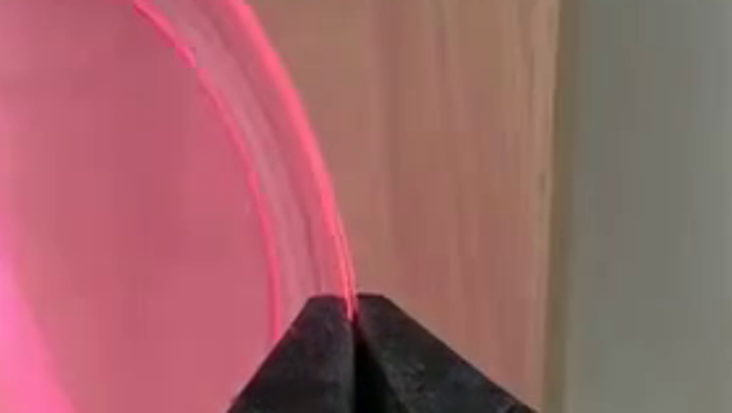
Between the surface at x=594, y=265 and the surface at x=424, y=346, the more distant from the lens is the surface at x=594, y=265.
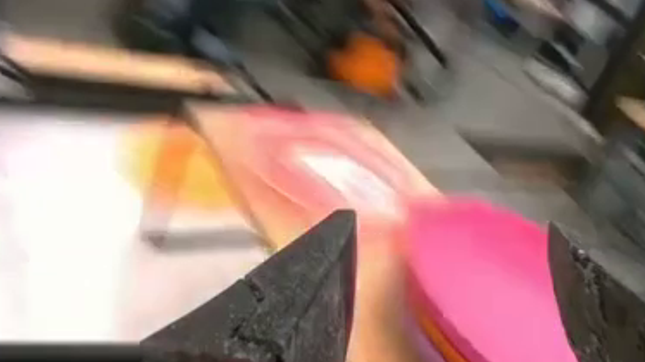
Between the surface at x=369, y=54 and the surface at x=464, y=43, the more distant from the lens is the surface at x=464, y=43.
